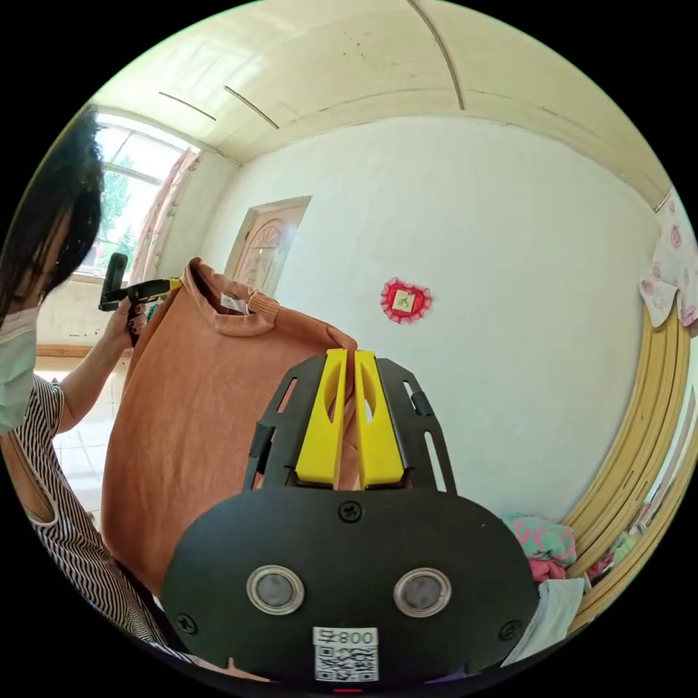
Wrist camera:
For the surface at column 244, row 221 and the surface at column 426, row 387, which is farther from the camera?
Answer: surface at column 244, row 221
So how far away from us is the surface at column 316, row 184 in this picture (metres)?
Answer: 1.78
Kindly provide the distance between the surface at column 244, row 221 and the surface at column 316, row 184. Use metres.
Answer: 1.27
